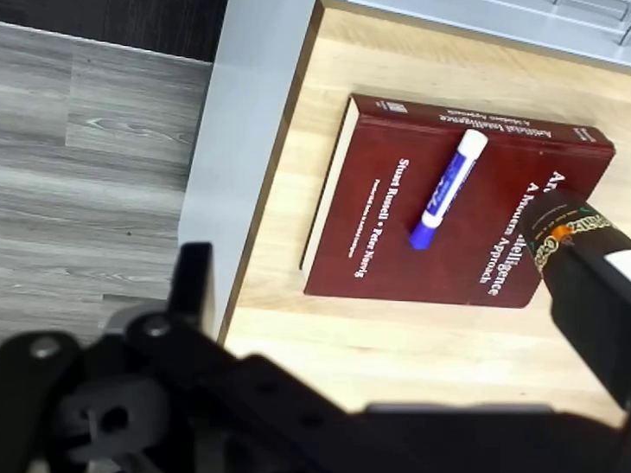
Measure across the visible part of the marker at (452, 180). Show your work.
Physical size ≈ 12.1 cm
Edge pixels: (417, 248), (479, 131)
Size in pixels = √((479 − 417)² + (248 − 131)²) = 132 px
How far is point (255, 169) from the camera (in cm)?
65.2
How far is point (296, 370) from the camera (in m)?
0.729
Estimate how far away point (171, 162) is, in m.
1.554
